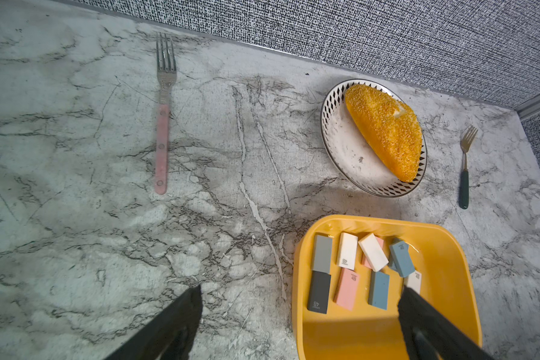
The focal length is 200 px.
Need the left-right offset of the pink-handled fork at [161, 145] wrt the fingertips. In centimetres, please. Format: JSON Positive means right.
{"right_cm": -16.8}
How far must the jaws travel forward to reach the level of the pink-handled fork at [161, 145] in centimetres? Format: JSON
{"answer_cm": 18.3}
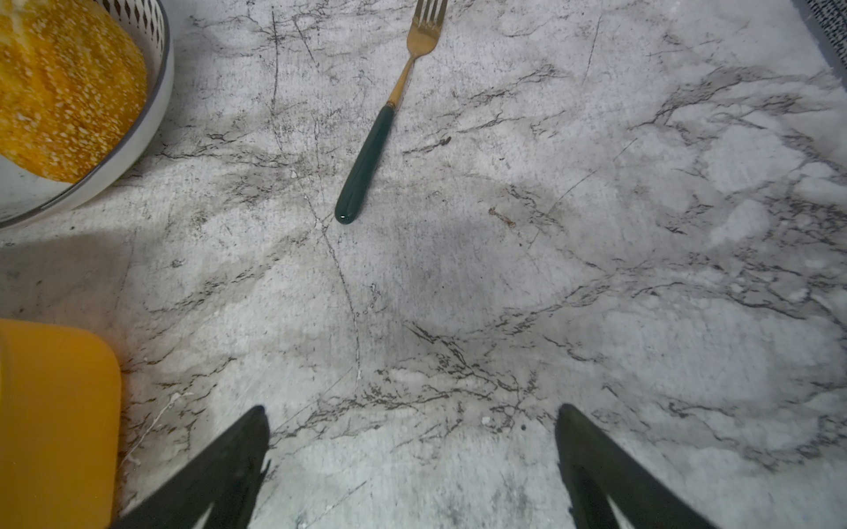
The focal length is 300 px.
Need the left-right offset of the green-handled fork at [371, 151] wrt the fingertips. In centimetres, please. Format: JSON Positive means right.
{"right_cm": -3.0}
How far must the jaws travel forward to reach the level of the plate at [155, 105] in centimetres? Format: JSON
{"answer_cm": 14.8}
